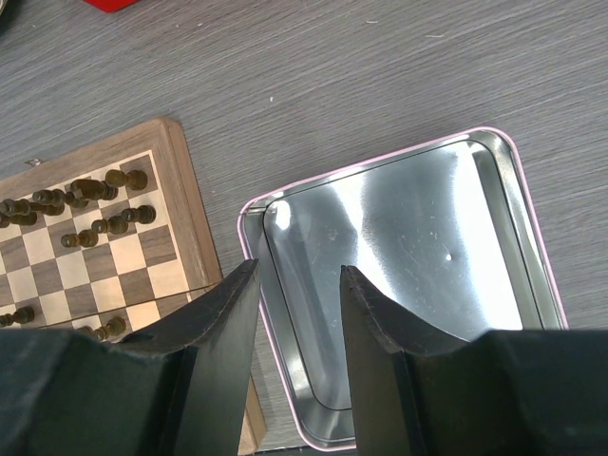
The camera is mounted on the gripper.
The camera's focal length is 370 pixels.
What depth would a depth sensor at the camera report for the board at pixel (179,199)? Reply in plain English.

The camera sees the board at pixel (179,199) at a depth of 29.9 cm.

If I'm looking through this camera, how far away is point (330,154)? Reply in plain English.

The depth at point (330,154) is 29.4 cm.

Looking at this photo, what's the depth of the silver tray at pixel (408,247)? Reply in plain English.

The camera sees the silver tray at pixel (408,247) at a depth of 28.2 cm.

What distance separates point (200,100) from the camera? Reply in plain English.

Measured from the camera, point (200,100) is 31.6 cm away.

Distance of point (3,131) from the lens? Reply in plain English.

Along the camera's viewing axis, point (3,131) is 36.9 cm out.

How far is it from the board at pixel (179,199) over to the silver tray at pixel (408,247)? Reply in plain English.

Measured in 3D, the distance from the board at pixel (179,199) to the silver tray at pixel (408,247) is 18.5 cm.

the depth at point (511,109)? Reply in plain English.

Point (511,109) has a depth from the camera of 26.1 cm.

